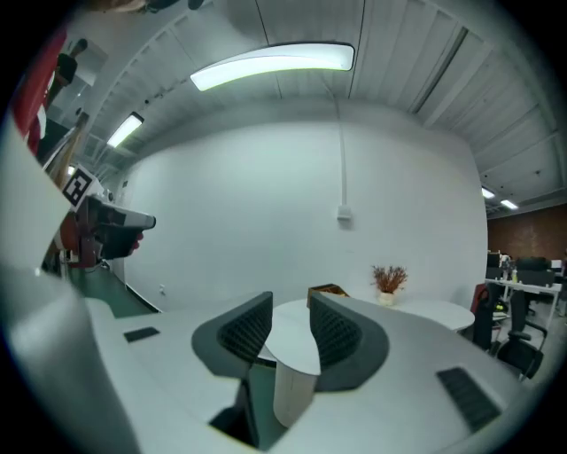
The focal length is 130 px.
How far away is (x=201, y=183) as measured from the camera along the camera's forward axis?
3.759ft

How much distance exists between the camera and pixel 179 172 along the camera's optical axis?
122.2 centimetres

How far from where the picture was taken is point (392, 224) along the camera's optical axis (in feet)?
2.849

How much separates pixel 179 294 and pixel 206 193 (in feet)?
3.492

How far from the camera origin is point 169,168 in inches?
49.83

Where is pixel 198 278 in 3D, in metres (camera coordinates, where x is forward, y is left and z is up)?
(1.036, 0.809, -0.483)

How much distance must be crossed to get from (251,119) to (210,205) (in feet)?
3.221

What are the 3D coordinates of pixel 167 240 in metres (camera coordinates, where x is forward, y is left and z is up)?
(1.142, 1.285, -0.161)

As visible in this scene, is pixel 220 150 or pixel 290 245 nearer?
pixel 290 245

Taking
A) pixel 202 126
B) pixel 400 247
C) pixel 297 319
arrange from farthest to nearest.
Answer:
pixel 202 126, pixel 400 247, pixel 297 319

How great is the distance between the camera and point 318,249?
36.62 inches

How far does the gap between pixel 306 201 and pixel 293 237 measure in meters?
0.280

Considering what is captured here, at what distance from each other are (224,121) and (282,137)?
2.613 feet

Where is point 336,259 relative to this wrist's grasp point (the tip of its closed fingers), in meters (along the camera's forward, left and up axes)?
(0.798, -0.351, -0.187)

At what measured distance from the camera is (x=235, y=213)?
1.053 m

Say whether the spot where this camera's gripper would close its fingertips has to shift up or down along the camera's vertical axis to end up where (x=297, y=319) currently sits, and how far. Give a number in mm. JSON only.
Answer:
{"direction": "down", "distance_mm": 402}

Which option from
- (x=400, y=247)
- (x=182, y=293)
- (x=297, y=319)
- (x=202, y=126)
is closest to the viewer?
(x=297, y=319)

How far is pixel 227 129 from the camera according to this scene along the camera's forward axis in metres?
1.181

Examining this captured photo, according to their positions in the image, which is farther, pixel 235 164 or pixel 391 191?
pixel 235 164

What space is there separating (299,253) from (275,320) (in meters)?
0.490

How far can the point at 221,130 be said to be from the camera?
119.2 cm

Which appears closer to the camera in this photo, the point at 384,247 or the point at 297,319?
the point at 297,319

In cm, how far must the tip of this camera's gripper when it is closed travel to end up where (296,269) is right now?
87.2

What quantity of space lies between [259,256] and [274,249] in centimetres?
13.0

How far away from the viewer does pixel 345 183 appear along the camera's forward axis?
95.2cm

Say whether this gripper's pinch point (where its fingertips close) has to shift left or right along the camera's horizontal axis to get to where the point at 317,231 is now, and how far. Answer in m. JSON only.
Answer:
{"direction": "right", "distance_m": 0.221}

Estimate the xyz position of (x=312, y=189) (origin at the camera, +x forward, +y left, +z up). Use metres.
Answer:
(0.984, -0.185, 0.277)
